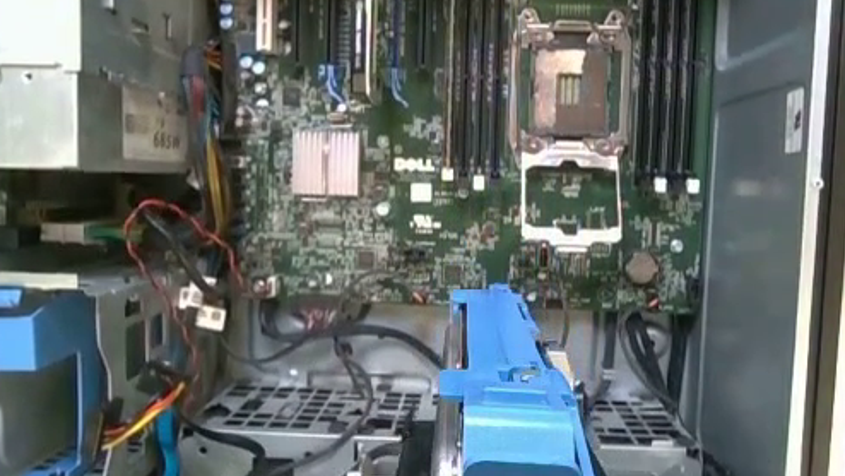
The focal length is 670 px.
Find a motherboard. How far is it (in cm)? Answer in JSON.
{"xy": [467, 45], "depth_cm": 43.4}
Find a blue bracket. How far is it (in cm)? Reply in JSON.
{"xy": [31, 338], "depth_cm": 32.3}
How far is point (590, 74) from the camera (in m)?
0.433
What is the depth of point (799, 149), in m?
0.319
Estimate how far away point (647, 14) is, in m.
0.429
